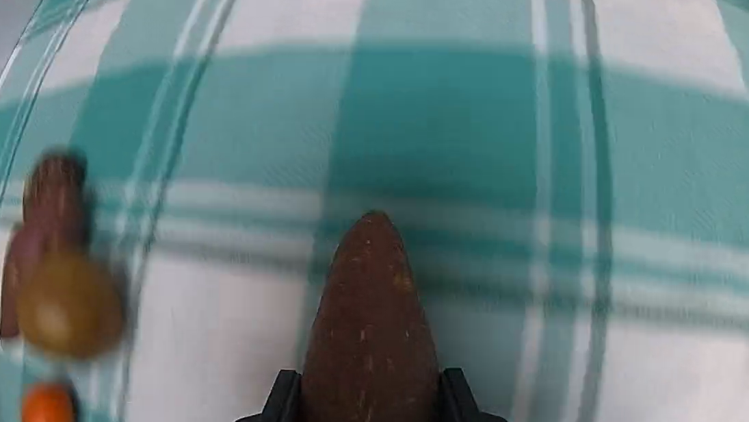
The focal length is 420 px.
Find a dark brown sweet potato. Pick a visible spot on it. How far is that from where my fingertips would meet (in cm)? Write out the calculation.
Where the fingertips would meet: at (370, 390), depth ≈ 12.9 cm
Dark brown sweet potato: at (370, 364), depth ≈ 9.7 cm
Forward = object depth - fingertip depth = 9.7 - 12.9 = -3.2 cm
Right of the fingertips ≈ 0.0 cm
Down from the fingertips ≈ -1.6 cm
Distance = sqrt(forward^2 + right^2 + down^2) = sqrt((-3.2)^2 + 0.0^2 + (-1.6)^2) = 3.6 cm
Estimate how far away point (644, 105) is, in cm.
12.8
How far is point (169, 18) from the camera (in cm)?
19.3
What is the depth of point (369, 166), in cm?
14.8
